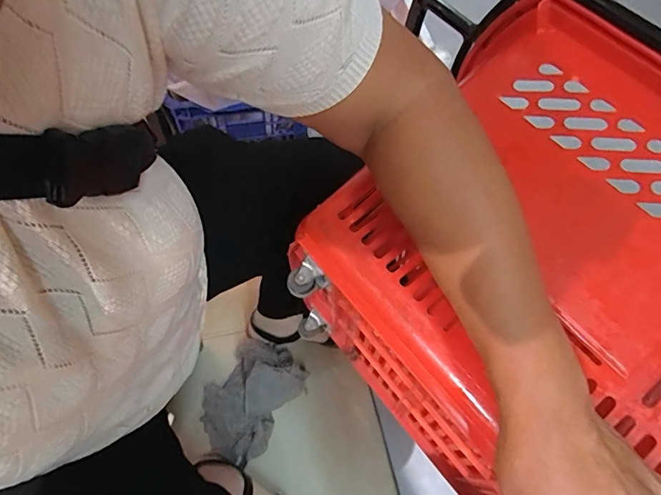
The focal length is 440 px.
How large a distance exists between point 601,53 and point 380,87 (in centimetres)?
25.6

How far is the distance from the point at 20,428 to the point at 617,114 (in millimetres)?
478

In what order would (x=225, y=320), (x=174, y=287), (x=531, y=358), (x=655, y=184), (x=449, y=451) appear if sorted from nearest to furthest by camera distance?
1. (x=531, y=358)
2. (x=174, y=287)
3. (x=655, y=184)
4. (x=449, y=451)
5. (x=225, y=320)

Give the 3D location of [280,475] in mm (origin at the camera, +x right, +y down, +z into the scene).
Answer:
(-87, 394, 768)

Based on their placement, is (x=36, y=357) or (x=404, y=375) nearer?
(x=36, y=357)

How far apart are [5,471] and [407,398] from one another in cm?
30.9

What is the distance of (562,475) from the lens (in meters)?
0.24

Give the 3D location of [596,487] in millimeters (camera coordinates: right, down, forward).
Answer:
(143, 129, 239)

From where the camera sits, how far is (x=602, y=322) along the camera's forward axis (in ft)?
1.05

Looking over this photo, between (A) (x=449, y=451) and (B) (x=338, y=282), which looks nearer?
(B) (x=338, y=282)

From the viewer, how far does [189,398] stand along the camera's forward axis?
2.672 feet

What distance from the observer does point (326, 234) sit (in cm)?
36.5

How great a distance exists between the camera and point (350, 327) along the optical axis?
1.474ft

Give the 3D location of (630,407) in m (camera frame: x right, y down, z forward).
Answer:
(0.200, 0.107, 0.296)

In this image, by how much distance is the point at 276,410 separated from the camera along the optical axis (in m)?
0.81

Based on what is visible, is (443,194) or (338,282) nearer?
(443,194)

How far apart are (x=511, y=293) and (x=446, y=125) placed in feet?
0.36

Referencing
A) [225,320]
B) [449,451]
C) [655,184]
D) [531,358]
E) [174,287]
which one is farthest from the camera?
[225,320]

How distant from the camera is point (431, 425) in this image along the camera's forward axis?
410mm

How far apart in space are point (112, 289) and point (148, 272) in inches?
1.04

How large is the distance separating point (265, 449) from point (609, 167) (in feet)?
2.21

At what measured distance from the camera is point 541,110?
384mm

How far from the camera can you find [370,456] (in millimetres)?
796
